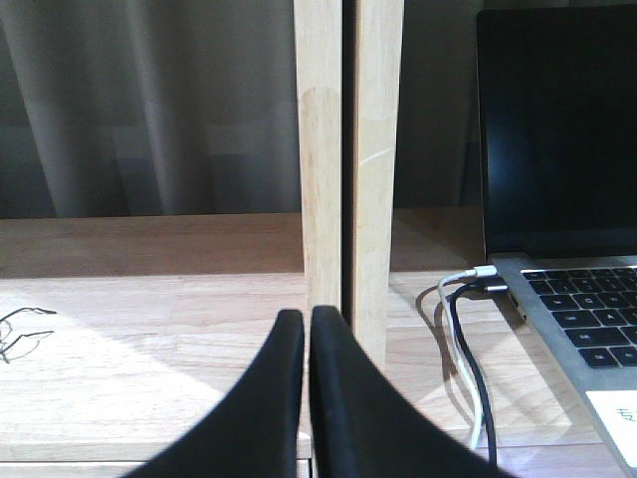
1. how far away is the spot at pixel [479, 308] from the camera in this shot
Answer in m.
0.393
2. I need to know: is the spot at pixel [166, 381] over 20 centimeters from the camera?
Yes
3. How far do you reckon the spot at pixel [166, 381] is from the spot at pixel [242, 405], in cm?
28.0
